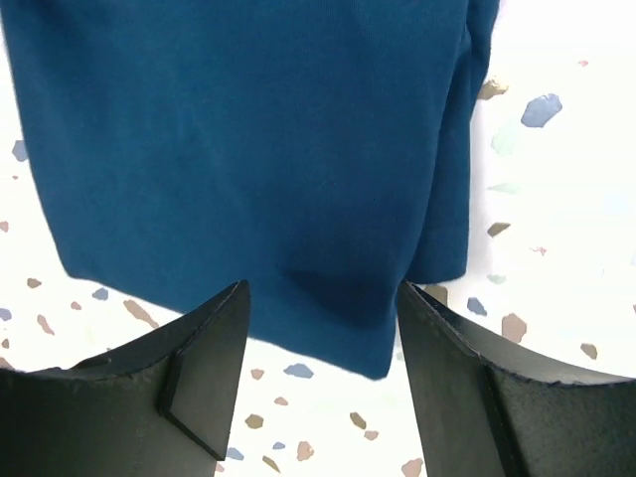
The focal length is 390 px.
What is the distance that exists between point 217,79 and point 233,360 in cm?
10.2

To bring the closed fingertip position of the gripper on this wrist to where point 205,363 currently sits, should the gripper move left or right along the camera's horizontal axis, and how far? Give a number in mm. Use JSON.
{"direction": "left", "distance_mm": 28}

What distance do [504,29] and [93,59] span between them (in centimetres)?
17.5

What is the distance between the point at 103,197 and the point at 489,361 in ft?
0.612

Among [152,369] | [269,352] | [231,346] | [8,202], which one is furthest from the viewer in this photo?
[8,202]

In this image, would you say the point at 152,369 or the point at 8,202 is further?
the point at 8,202

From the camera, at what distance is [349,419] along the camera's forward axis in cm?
24.4

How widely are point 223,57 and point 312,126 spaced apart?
4.3 centimetres

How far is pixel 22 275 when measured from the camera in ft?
0.937

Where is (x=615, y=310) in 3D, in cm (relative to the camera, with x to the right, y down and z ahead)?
(13.3, 3.0, 17.7)

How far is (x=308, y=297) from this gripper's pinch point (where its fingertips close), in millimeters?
24

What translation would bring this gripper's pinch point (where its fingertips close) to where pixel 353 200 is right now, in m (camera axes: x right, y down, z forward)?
(0.012, -0.035, 0.003)

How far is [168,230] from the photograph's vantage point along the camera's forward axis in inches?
7.26

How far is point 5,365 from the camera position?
331mm

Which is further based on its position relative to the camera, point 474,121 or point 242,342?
point 474,121

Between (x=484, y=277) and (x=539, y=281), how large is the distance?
24 millimetres

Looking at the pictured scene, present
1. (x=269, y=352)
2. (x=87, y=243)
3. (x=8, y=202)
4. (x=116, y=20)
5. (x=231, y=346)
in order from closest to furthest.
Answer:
1. (x=231, y=346)
2. (x=116, y=20)
3. (x=87, y=243)
4. (x=269, y=352)
5. (x=8, y=202)

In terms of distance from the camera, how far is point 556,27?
0.148 meters

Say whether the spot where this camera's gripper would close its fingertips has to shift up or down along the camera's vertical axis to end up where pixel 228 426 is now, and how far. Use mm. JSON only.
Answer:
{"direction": "down", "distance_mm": 37}

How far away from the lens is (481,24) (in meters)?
0.146

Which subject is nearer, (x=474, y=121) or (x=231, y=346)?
(x=231, y=346)

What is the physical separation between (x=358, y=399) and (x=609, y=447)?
206 millimetres

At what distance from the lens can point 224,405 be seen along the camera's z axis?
112mm

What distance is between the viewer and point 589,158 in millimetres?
160

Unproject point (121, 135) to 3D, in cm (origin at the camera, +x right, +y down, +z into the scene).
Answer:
(-9.2, -4.9, 17.5)

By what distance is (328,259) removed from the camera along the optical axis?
162 mm

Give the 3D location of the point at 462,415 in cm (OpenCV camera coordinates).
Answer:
(2.8, 3.5, 8.0)
